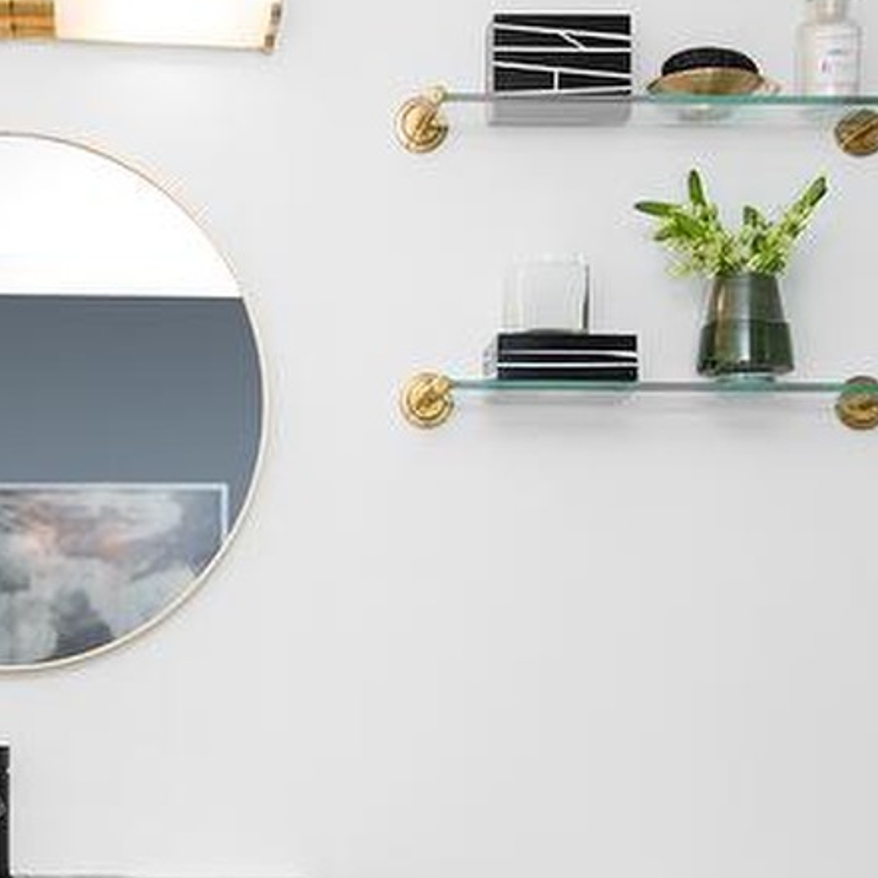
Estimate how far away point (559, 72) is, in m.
2.643
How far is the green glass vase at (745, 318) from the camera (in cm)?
262.5
